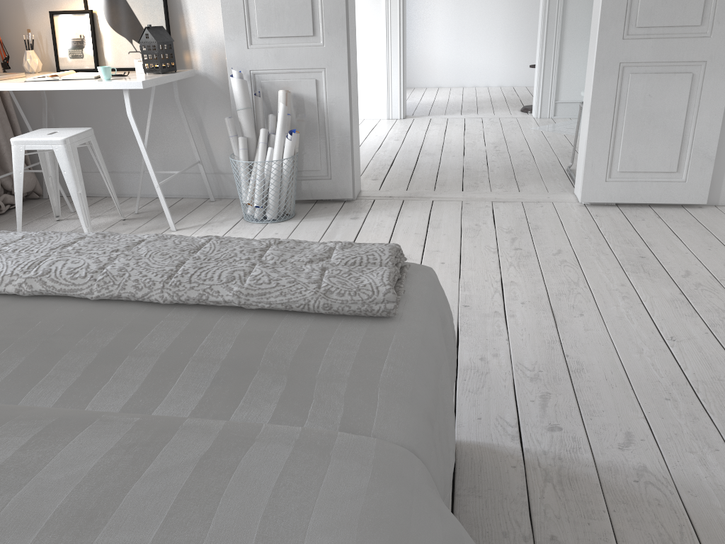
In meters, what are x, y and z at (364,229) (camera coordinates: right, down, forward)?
(0.01, -0.21, 3.29)

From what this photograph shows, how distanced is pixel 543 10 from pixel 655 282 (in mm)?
4285

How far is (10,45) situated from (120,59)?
75 centimetres

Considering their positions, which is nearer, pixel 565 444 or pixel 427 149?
pixel 565 444

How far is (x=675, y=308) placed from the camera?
234cm

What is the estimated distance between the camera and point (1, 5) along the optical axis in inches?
145

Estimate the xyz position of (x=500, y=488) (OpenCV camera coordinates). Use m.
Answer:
(0.33, 0.52, 1.49)

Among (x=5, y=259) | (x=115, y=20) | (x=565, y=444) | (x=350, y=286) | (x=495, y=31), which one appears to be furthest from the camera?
(x=495, y=31)

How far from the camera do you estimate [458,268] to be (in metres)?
2.76

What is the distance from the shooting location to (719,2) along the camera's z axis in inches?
121

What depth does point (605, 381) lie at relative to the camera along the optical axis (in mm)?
1901

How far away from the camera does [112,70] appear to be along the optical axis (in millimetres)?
3635

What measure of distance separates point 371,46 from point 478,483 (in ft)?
18.3

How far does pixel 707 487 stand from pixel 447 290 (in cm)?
125

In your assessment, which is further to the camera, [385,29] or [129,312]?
[385,29]

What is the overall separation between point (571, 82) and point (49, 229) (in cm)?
494

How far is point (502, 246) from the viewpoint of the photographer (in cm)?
299

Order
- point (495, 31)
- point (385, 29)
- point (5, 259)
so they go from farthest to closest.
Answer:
point (495, 31), point (385, 29), point (5, 259)

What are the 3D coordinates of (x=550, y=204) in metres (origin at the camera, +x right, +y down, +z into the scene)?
(1.08, -0.38, 3.60)

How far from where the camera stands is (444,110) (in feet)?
23.1

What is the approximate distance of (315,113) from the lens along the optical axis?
140 inches

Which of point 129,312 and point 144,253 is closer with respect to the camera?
point 129,312

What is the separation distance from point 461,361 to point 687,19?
7.49 ft
